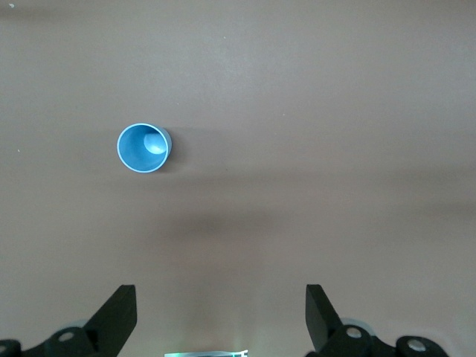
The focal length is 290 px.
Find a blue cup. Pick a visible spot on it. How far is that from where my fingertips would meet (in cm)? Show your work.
Where the fingertips would meet: pixel (222, 290), depth ≈ 16.4 cm
Blue cup: pixel (143, 147), depth ≈ 54.0 cm
Ahead = object depth - fingertip depth = 54.0 - 16.4 = 37.6 cm
Right of the fingertips ≈ -17.2 cm
Down from the fingertips ≈ -12.6 cm
Total distance = √(ahead² + right² + down²) = √(37.6² + (-17.2)² + (-12.6)²) = 43.2 cm
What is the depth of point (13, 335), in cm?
63.6
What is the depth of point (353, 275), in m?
0.658
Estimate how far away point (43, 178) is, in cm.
55.4
